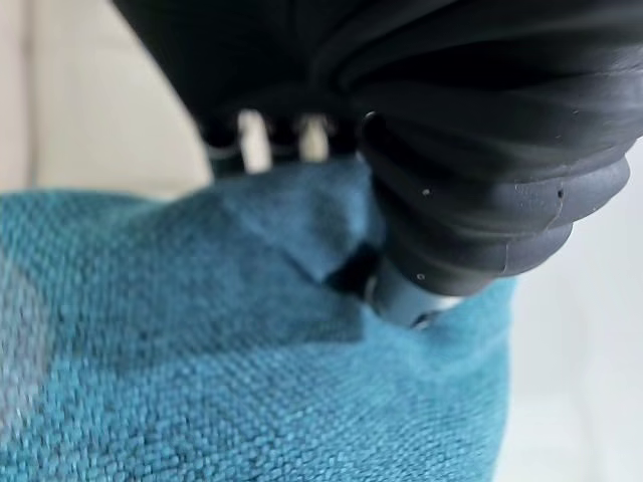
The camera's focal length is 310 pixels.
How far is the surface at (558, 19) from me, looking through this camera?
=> The range from the camera to the surface at (558, 19) is 44 mm.
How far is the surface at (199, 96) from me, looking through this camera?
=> The range from the camera to the surface at (199, 96) is 87 mm.
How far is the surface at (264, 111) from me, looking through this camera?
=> The range from the camera to the surface at (264, 111) is 94 mm.
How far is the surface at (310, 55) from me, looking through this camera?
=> The range from the camera to the surface at (310, 55) is 67 mm.
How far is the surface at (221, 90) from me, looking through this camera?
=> The range from the camera to the surface at (221, 90) is 84 mm.
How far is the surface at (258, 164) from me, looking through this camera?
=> The range from the camera to the surface at (258, 164) is 112 mm.
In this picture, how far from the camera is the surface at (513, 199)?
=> The surface at (513, 199) appears at a camera distance of 67 mm.
